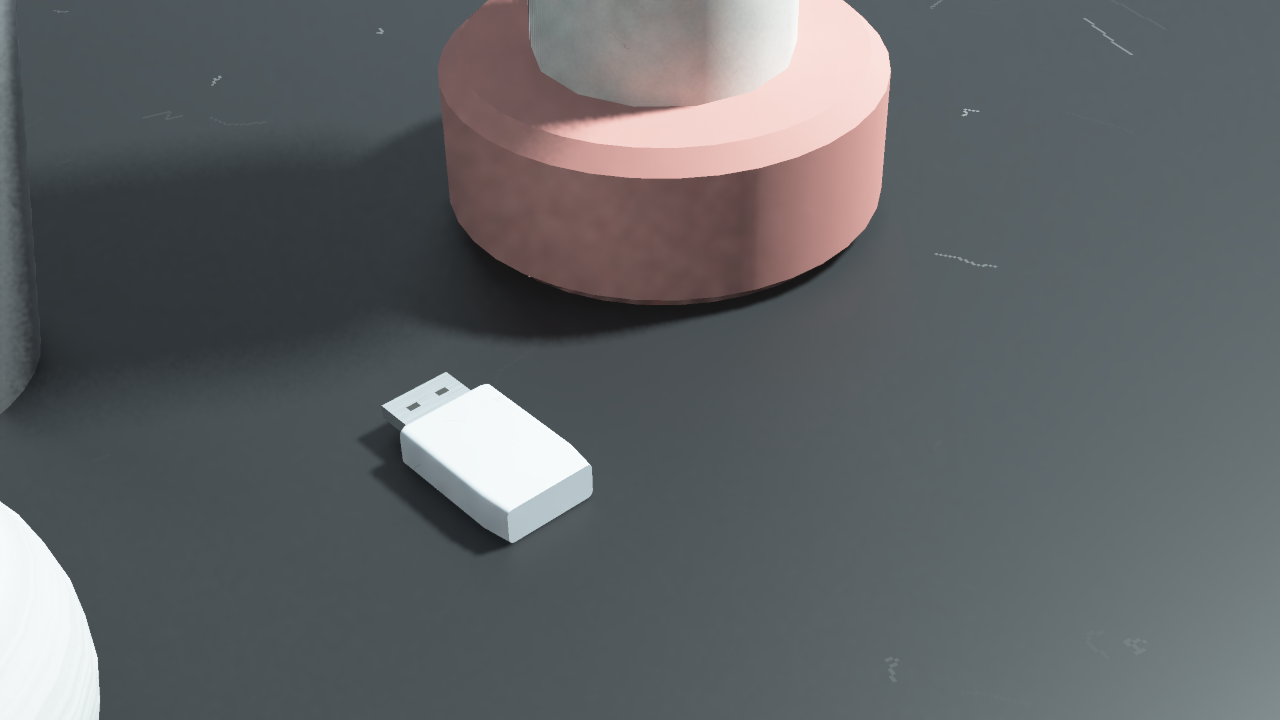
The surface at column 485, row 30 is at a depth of 36 cm.
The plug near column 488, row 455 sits 29 cm from the camera.
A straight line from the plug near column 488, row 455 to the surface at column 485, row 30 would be 10 cm long.
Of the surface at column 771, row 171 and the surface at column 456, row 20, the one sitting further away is the surface at column 456, row 20.
